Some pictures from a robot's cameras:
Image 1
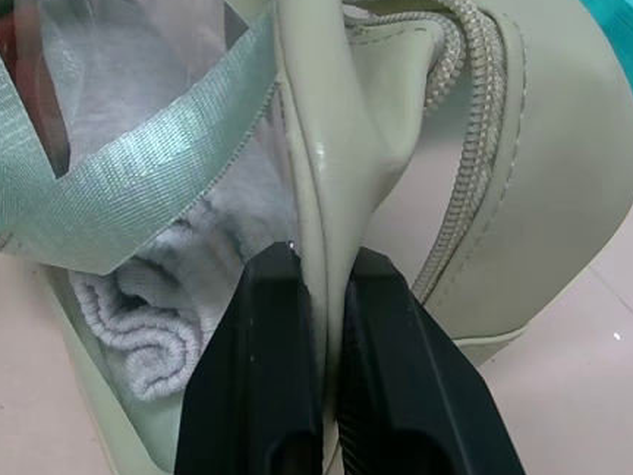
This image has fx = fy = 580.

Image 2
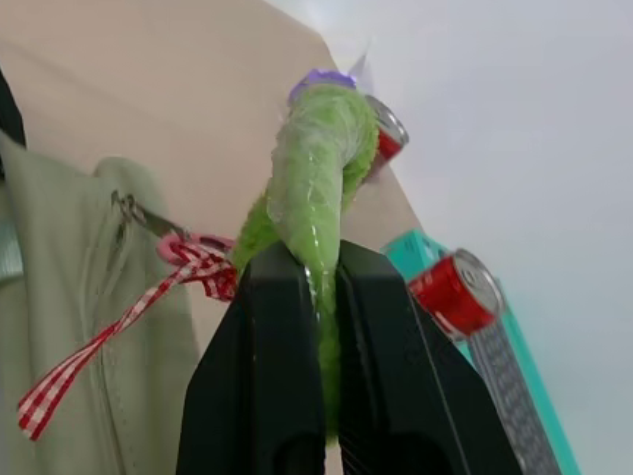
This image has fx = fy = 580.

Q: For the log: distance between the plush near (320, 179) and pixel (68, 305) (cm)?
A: 8.2 centimeters.
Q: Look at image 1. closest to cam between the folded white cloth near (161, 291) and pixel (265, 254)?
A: Pixel (265, 254).
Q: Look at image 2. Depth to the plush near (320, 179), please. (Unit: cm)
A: 8.8 centimeters.
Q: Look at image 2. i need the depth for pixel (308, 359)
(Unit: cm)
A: 6.7 centimeters.
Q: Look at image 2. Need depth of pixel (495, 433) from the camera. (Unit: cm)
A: 6.5 centimeters.
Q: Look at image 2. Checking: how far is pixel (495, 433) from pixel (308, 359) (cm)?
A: 2.1 centimeters.
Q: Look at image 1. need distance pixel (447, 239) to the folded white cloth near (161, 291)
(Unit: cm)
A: 8.8 centimeters.
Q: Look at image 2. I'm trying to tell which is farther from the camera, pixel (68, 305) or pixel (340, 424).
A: Pixel (68, 305).
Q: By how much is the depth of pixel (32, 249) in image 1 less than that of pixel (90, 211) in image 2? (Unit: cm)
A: 2.7 centimeters.
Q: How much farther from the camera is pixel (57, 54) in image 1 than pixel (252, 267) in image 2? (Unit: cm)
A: 10.3 centimeters.
